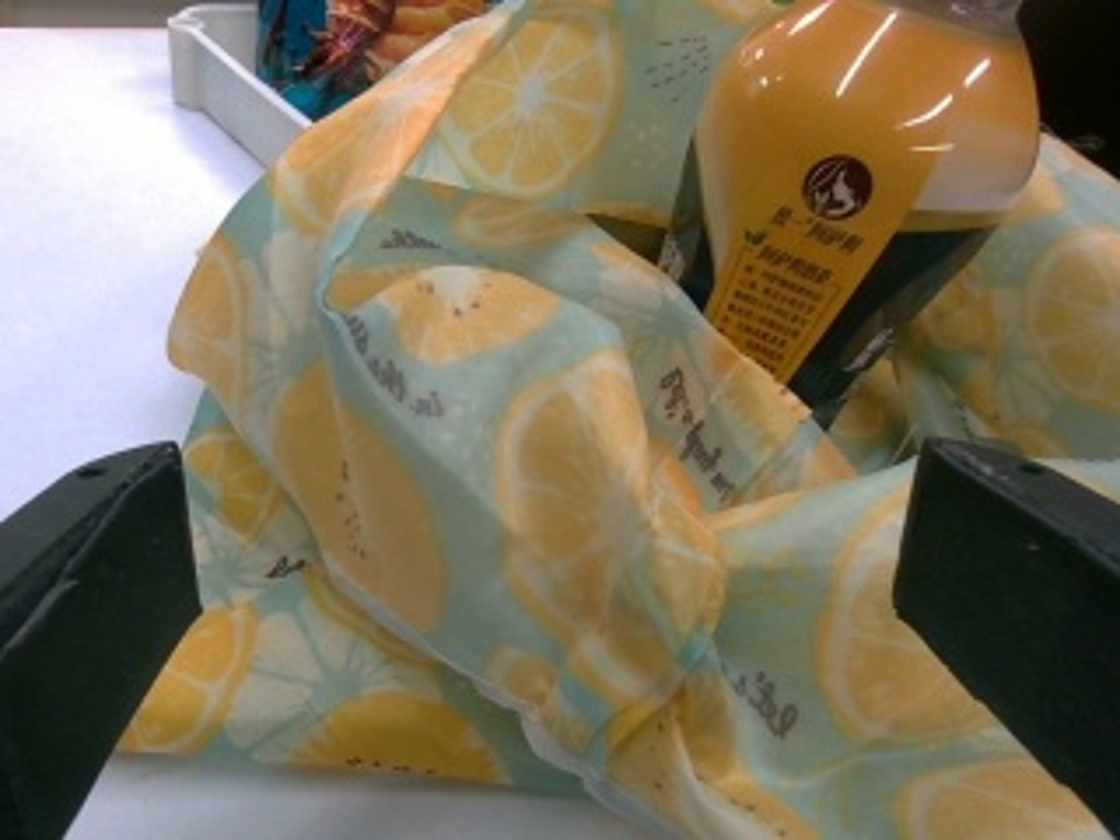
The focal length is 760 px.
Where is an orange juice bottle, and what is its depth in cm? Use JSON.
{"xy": [869, 131], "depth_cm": 12.2}
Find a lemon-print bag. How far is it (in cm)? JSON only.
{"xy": [547, 537], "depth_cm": 10.0}
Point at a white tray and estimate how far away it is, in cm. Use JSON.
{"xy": [218, 89], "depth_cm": 33.6}
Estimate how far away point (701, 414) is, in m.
0.144
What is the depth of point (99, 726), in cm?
7.3
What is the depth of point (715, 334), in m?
0.145
